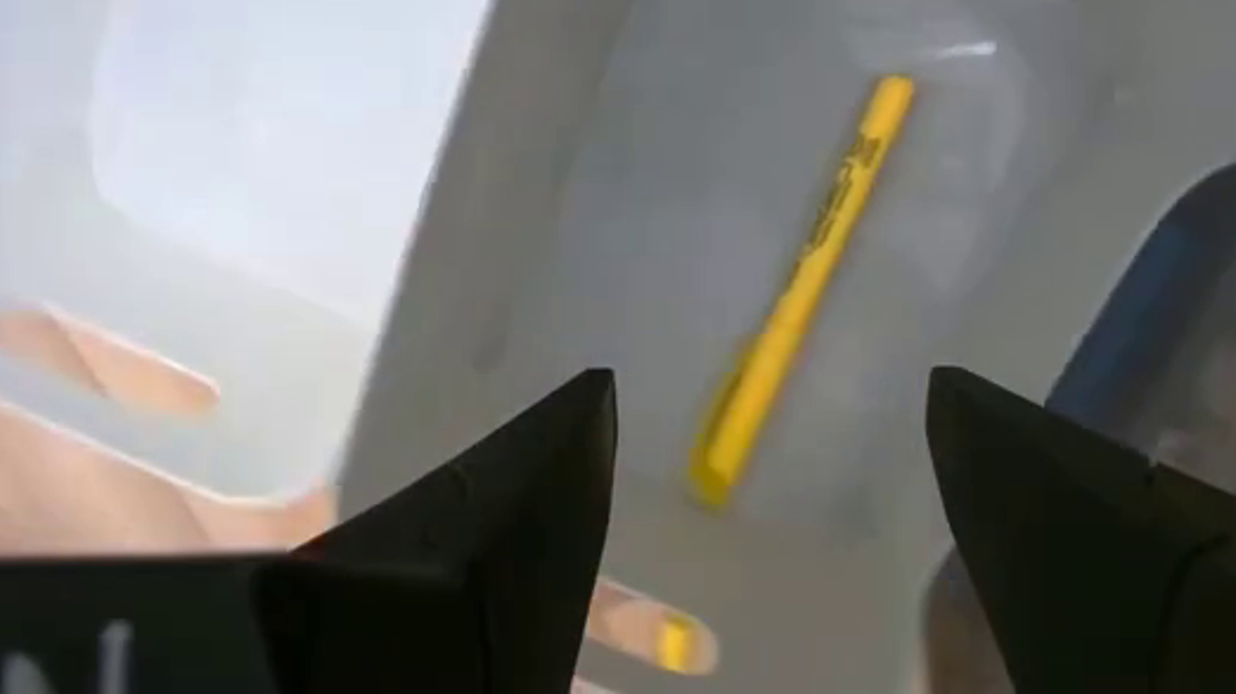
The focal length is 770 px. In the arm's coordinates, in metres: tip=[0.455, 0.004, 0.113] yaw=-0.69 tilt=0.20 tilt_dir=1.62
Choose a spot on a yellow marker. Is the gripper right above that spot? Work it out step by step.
Yellow marker: at (799, 292)
Where the gripper would land: (799, 264)
Gap right in the picture ≈ -0.001 m
Gap up in the picture ≈ -0.008 m
Picture right, in the arm's axes = (cos(yaw), sin(yaw)) = (cos(-0.69), sin(-0.69)) = (0.771, -0.637)
Picture up, in the arm's axes = (-sin(yaw), cos(yaw)) = (0.637, 0.771)
Move = gap right * picture right + gap up * picture up = -0.001 * (0.771, -0.637) + (-0.008) * (0.637, 0.771) = (-0.006, -0.006) m
Target = tip + move = (0.455, 0.004) + (-0.006, -0.006) = (0.449, -0.002) m
Distance to move = sqrt((-0.006)^2 + (-0.006)^2) = 0.008 m
Lined up (within 0.02 m)? 0.008 < 0.02, so yes
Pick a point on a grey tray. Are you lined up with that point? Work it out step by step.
Grey tray: at (536, 197)
Where the gripper would land: (799, 264)
Gap right in the picture ≈ -0.071 m
Gap up in the picture ≈ 0.020 m
Picture right, in the arm's axes = (cos(yaw), sin(yaw)) = (cos(-0.69), sin(-0.69)) = (0.771, -0.637)
Picture up, in the arm's axes = (-sin(yaw), cos(yaw)) = (0.637, 0.771)
Move = gap right * picture right + gap up * picture up = -0.071 * (0.771, -0.637) + 0.020 * (0.637, 0.771) = (-0.042, 0.061) m
Target = tip + move = (0.455, 0.004) + (-0.042, 0.061) = (0.413, 0.065) m
Distance to move = sqrt((-0.042)^2 + 0.061^2) = 0.074 m
Lined up (within 0.02 m)? 0.074 >= 0.02, so no
